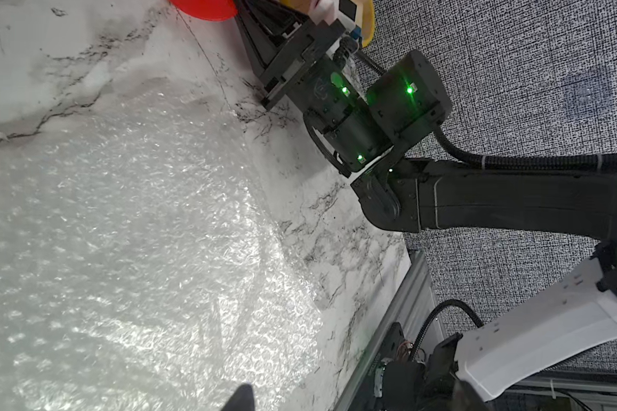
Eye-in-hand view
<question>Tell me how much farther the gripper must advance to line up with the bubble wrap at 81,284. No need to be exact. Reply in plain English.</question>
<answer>Around 109 millimeters forward.</answer>
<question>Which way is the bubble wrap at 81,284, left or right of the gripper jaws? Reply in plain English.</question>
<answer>I'm going with left.</answer>
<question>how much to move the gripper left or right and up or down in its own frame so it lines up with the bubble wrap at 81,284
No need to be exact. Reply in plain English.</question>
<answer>You'd move 161 millimeters left and 55 millimeters down.</answer>
